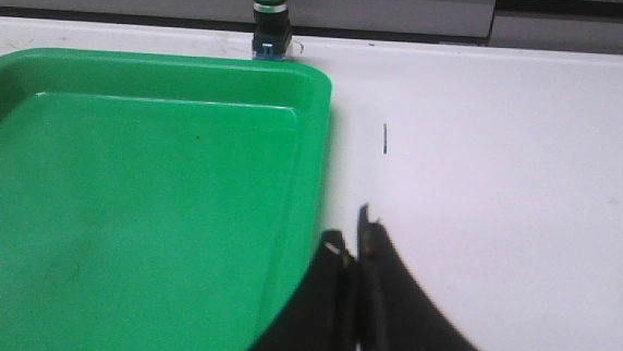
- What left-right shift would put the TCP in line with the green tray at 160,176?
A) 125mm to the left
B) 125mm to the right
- A)
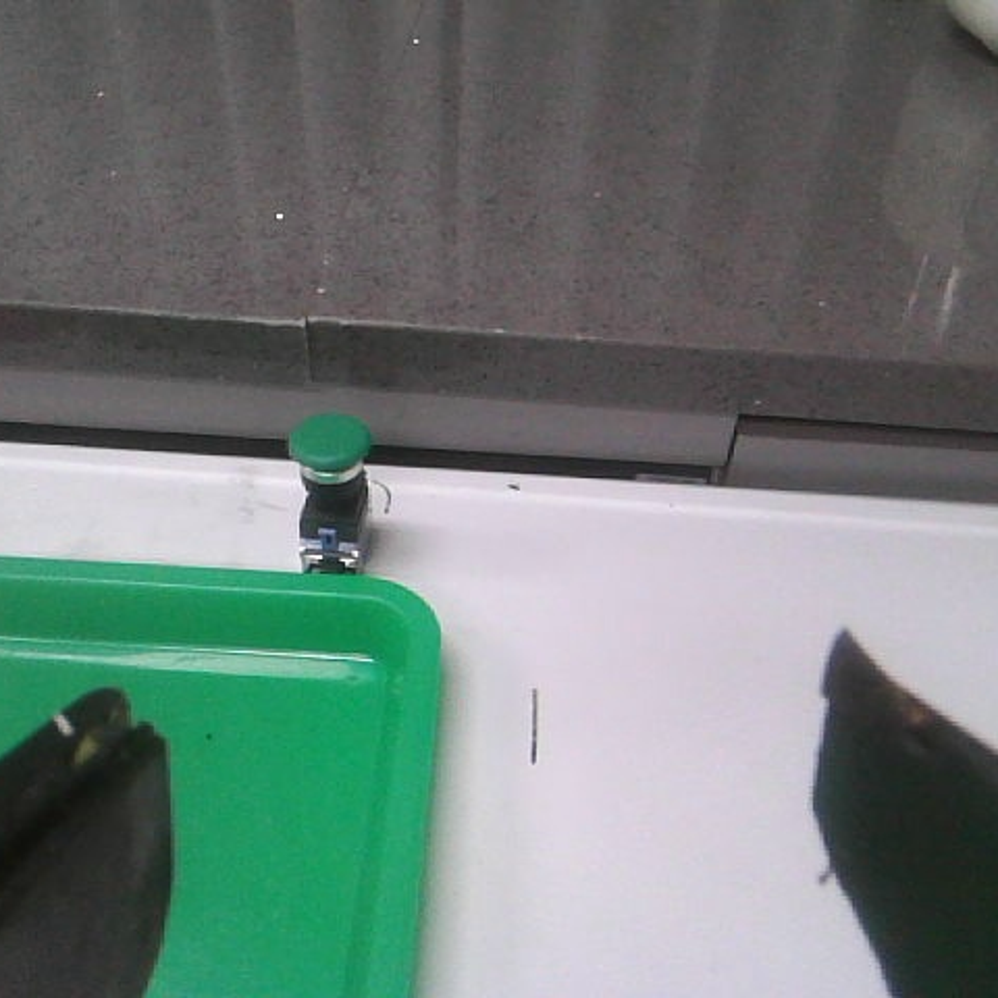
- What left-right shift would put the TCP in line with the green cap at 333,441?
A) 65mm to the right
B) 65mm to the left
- B)
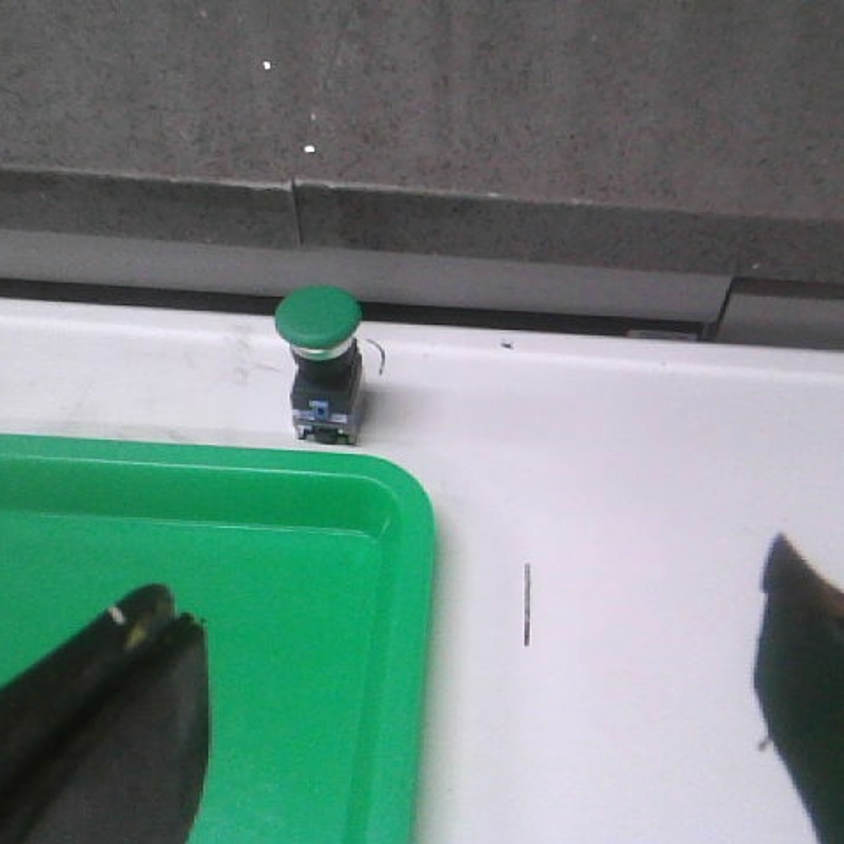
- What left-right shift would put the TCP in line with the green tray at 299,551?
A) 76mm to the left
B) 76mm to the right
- A)
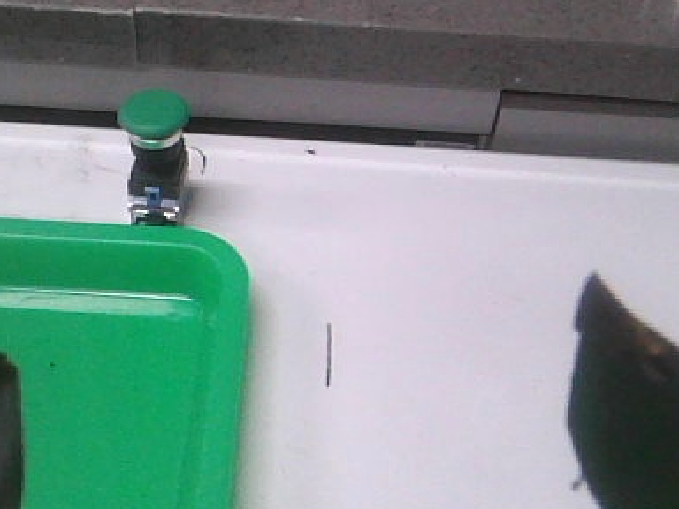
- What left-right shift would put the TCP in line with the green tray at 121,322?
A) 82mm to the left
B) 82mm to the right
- A)
